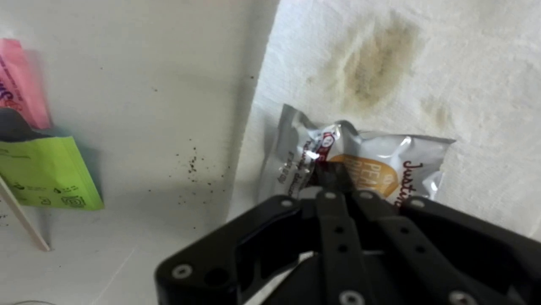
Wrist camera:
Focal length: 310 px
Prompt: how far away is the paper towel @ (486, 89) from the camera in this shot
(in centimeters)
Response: 16.0 centimeters

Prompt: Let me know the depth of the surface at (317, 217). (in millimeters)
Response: 109 millimeters

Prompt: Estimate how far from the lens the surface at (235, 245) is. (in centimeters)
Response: 9.8 centimeters

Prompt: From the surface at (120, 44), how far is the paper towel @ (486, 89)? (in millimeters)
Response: 190 millimeters

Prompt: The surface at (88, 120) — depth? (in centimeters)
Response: 17.7 centimeters

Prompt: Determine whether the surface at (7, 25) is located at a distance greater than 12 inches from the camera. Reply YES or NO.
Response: NO

